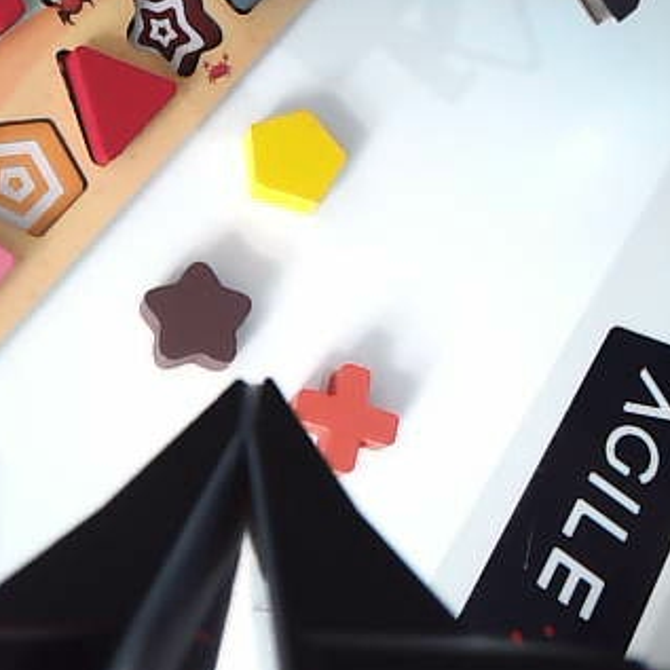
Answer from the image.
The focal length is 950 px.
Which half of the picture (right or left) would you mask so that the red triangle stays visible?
Right.
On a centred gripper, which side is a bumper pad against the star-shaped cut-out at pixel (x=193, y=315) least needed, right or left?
Right.
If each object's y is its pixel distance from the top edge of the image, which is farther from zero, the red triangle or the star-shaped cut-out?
The star-shaped cut-out.
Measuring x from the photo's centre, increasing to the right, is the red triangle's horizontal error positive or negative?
Negative.
